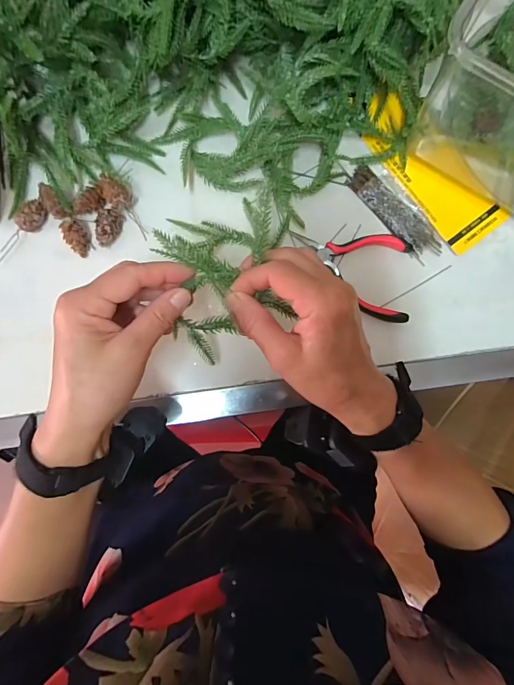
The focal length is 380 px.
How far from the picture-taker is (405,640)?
0.756 feet

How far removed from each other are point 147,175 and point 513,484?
0.78 meters

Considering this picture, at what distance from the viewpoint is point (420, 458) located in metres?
0.29

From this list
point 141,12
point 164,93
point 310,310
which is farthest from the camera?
point 164,93

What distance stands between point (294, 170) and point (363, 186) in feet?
0.24

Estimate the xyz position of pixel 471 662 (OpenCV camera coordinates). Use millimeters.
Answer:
(122, 182, 215)

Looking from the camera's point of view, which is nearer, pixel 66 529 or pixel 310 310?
pixel 310 310

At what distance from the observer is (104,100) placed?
14.10 inches

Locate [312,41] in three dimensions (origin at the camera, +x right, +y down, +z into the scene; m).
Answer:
(0.052, -0.282, 0.354)

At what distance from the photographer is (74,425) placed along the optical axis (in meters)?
0.24

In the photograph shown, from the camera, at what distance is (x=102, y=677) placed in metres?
0.21

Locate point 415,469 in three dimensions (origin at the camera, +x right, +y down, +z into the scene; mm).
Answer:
(121, 98, 289)

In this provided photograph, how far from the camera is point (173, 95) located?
392 mm

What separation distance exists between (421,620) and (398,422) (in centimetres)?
12.2

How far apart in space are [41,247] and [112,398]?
0.23m

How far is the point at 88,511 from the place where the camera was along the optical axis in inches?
11.42

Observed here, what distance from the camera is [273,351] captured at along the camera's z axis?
0.25 metres

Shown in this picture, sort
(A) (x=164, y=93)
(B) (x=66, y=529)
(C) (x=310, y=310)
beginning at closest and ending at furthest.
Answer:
(C) (x=310, y=310), (B) (x=66, y=529), (A) (x=164, y=93)

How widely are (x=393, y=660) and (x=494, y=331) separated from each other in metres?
0.31

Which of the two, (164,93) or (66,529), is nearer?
(66,529)

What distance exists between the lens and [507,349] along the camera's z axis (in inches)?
15.47

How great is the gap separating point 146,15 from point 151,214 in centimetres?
16.2
